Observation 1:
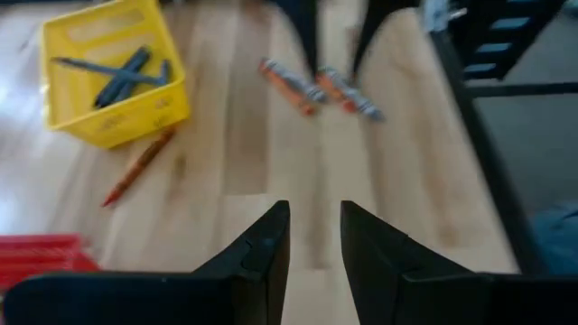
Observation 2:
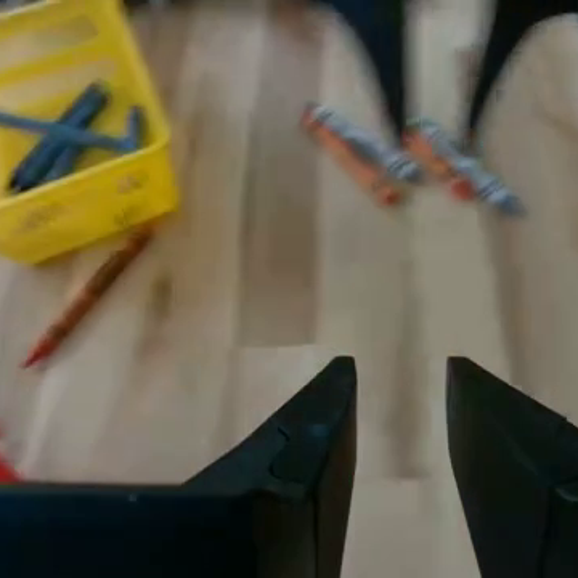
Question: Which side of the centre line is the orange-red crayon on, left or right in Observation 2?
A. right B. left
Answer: B. left

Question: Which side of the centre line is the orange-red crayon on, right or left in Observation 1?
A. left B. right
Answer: A. left

